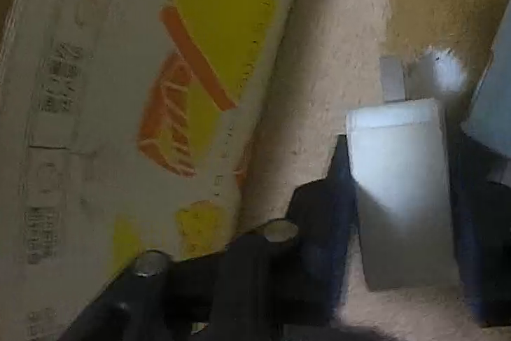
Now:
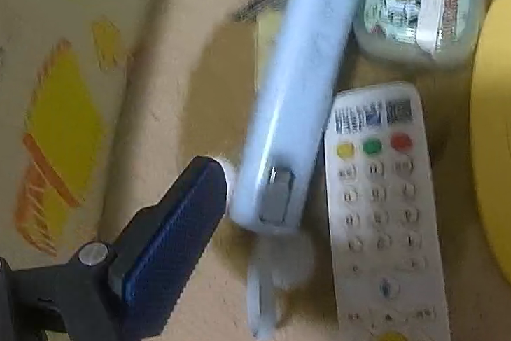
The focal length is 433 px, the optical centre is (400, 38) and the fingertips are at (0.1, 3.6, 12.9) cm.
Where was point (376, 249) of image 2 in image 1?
out of view
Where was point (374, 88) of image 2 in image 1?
out of view
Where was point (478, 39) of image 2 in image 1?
out of view
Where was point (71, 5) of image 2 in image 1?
out of view
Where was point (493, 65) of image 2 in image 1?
out of view
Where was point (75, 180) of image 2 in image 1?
[231, 73]
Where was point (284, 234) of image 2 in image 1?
out of view
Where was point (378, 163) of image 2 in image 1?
out of view
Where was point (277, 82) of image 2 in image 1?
out of view
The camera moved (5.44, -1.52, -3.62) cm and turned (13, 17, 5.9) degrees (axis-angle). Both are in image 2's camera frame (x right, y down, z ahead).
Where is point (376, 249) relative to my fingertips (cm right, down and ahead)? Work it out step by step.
In image 1: out of view, so can't triangulate
Depth ≈ 14.5 cm
Right of the camera ≈ -0.9 cm
Down from the camera ≈ 7.7 cm
From the fingertips = (right, down, depth) − fingertips = (-0.9, 7.7, 14.5) − (0.1, 3.6, 12.9) = (-1.0, 4.1, 1.6) cm
Would closing now pinch that exact spot? no
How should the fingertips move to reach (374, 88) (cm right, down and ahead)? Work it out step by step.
In image 1: out of view, so can't triangulate
Depth ≈ 17.2 cm
Right of the camera = (x − centre x) × depth / focal length = (374 − 400) × 17.2 / 433 = -1.0 cm
Down from the camera = (y − centre y) × depth / focal length = (88 − 38) × 17.2 / 433 = 2.0 cm
From the fingertips = (right, down, depth) − fingertips = (-1.0, 2.0, 17.2) − (0.1, 3.6, 12.9) = (-1.1, -1.6, 4.3) cm
Would closing now pinch that exact spot? no
